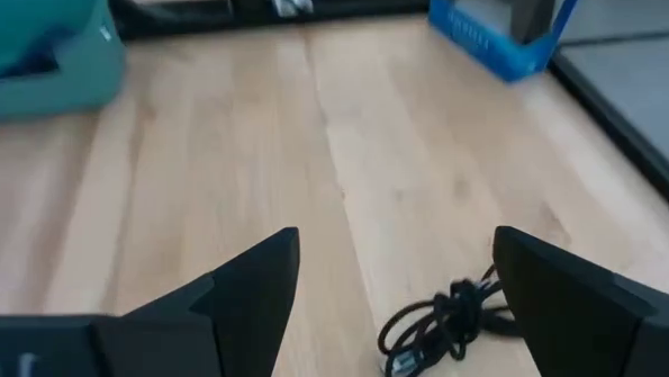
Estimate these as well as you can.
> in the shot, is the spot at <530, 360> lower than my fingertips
Yes
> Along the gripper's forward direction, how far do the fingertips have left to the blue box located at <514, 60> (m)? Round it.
0.34 meters
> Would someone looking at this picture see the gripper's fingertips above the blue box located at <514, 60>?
No
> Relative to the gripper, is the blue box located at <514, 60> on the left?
No
